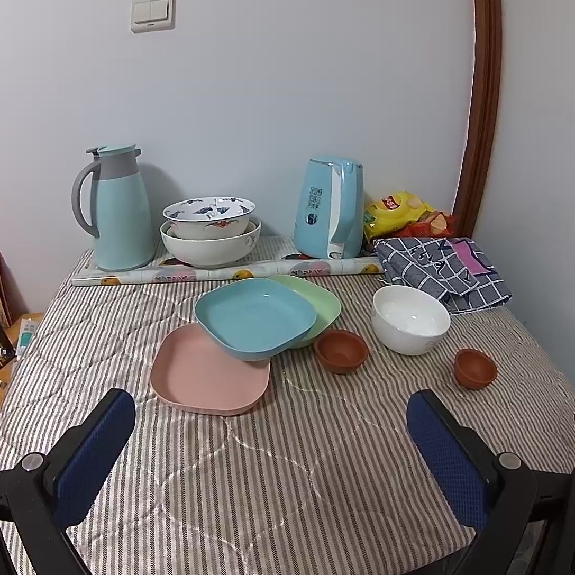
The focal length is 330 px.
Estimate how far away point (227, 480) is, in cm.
28.6
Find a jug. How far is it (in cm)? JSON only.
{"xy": [116, 209], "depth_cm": 53.1}
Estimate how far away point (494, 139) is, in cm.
62.9
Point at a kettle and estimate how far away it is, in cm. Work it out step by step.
Location: (330, 209)
Edge pixels: (327, 260), (329, 156)
Size in pixels = √((329 - 327)² + (260 - 156)²) = 104 px
Actual size ≈ 20.2 cm
Depth = focal length · actual size / size in pixels = 330 · 20.2 / 104 = 64.1 cm
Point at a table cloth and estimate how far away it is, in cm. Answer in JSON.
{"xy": [277, 471], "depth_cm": 29.8}
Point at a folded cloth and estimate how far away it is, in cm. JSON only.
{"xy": [441, 270], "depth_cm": 57.9}
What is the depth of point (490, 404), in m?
0.36
